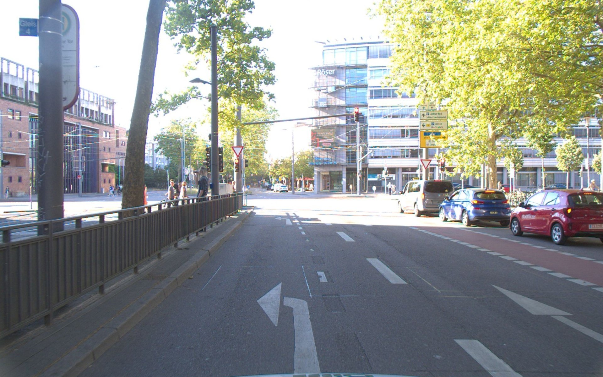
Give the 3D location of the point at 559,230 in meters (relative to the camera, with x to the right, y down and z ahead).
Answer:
(7.01, 1.18, 14.07)

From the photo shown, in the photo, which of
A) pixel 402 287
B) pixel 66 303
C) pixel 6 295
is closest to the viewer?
pixel 6 295

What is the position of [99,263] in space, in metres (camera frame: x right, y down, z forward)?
(-2.53, 0.91, 6.19)

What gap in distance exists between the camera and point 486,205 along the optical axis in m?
19.8

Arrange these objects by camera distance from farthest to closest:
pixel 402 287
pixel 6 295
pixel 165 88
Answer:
pixel 165 88
pixel 402 287
pixel 6 295

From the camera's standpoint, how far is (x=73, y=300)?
5.41m

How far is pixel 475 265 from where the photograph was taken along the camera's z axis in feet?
33.3

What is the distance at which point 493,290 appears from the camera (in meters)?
7.66

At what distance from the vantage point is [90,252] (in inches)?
235

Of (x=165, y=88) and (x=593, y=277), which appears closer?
(x=593, y=277)

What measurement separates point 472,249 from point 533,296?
5429mm

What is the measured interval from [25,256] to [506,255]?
9.88m

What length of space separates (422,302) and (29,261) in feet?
15.5

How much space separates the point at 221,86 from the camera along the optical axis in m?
19.8

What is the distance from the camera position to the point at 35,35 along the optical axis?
18.6ft

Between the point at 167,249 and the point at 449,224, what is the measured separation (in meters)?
13.3

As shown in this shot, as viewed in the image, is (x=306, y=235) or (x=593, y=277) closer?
(x=593, y=277)

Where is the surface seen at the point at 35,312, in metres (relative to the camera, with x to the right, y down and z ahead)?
(-2.49, 1.11, 4.65)

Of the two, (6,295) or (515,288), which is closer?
(6,295)

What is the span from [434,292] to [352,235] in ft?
27.4

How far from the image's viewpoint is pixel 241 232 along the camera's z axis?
16.6 meters

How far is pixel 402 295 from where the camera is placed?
715 cm

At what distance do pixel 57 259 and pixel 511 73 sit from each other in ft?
86.8
